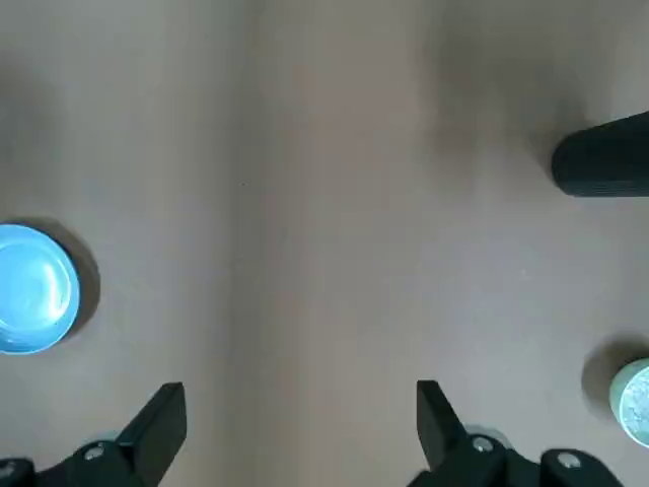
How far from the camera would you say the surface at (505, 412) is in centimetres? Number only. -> 62.2
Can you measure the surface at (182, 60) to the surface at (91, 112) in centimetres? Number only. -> 15.8
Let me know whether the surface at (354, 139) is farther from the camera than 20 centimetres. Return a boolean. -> true
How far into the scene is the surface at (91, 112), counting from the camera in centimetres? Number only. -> 58.7
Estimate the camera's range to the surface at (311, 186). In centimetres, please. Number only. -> 59.2
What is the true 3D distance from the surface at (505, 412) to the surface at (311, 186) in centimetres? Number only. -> 47.1
